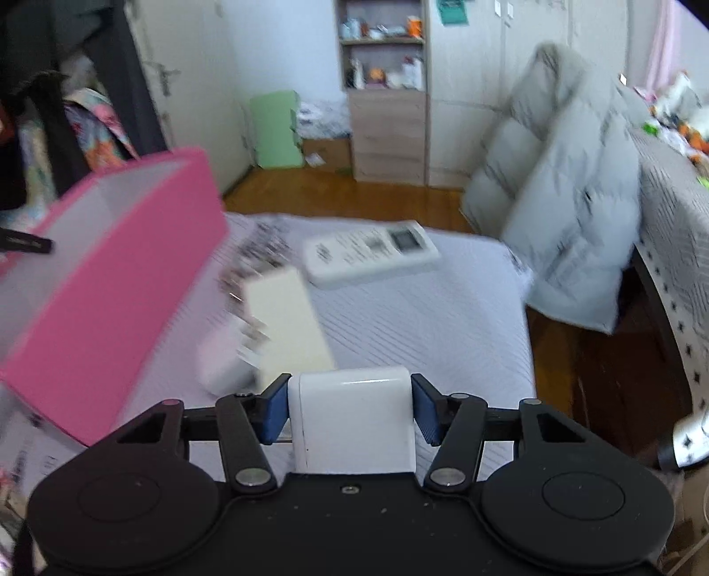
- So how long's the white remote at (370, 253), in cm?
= 12
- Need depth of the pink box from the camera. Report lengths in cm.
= 17
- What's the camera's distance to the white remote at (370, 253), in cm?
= 29
